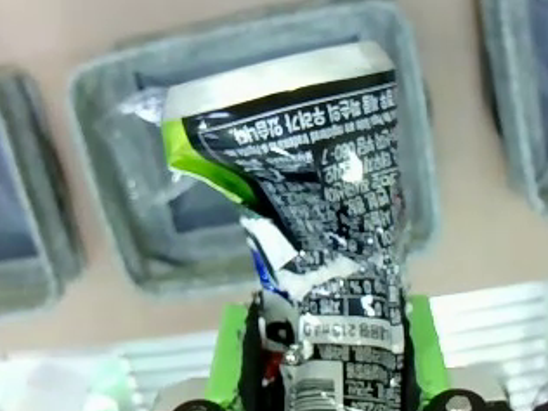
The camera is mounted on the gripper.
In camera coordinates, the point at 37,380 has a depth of 33.5 in.
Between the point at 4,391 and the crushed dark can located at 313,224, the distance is 36.3 in.
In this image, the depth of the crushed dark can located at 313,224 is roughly 4.8 in.
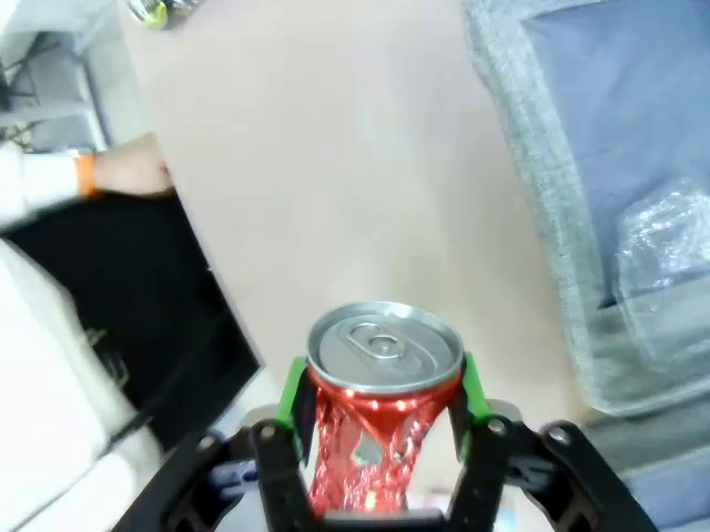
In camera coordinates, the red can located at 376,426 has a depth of 4.7 in.
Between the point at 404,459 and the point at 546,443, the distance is 2.1 in.
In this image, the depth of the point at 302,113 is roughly 11.2 in.
